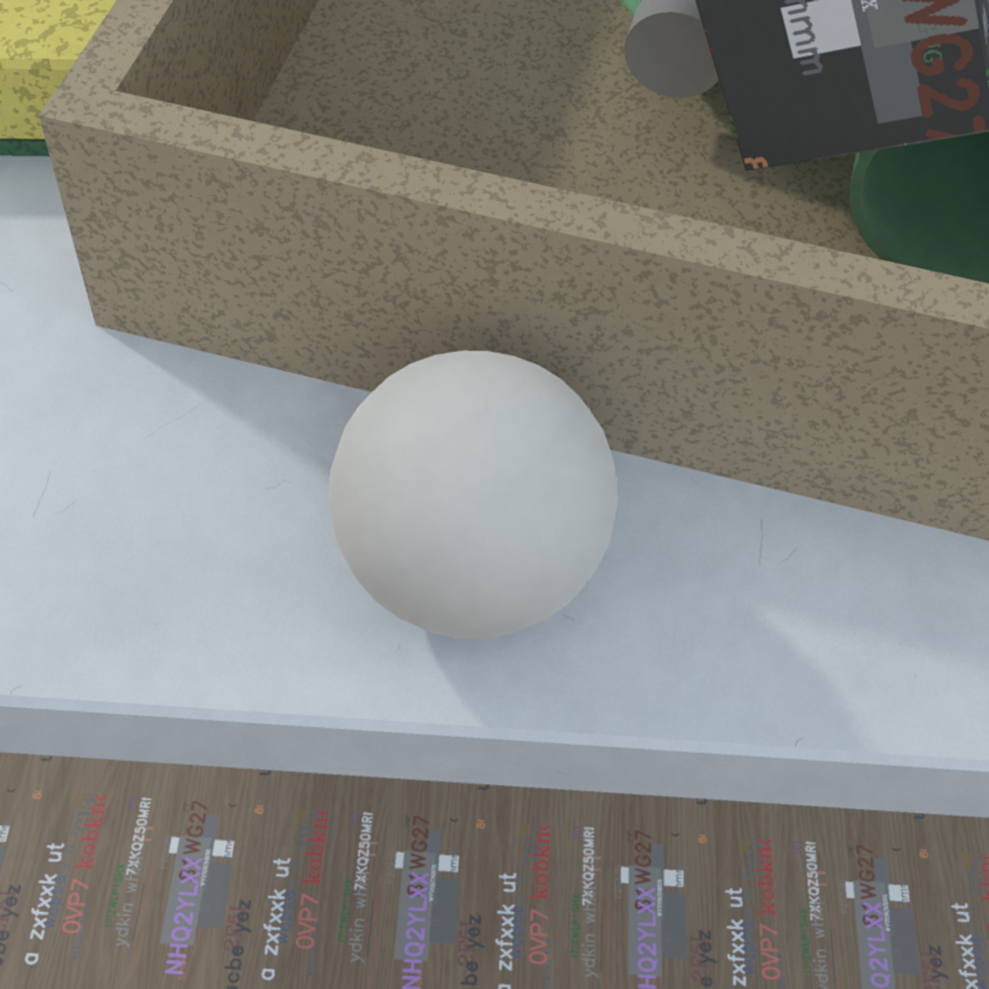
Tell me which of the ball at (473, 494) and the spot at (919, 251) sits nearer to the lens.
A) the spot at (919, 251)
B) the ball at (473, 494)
B) the ball at (473, 494)
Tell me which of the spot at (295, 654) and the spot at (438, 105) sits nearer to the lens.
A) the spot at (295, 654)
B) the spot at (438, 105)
A) the spot at (295, 654)
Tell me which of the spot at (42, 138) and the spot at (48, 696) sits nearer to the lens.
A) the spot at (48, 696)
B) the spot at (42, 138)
A) the spot at (48, 696)
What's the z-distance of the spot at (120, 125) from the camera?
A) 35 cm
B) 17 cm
A) 35 cm
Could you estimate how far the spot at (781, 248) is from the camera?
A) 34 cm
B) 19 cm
A) 34 cm
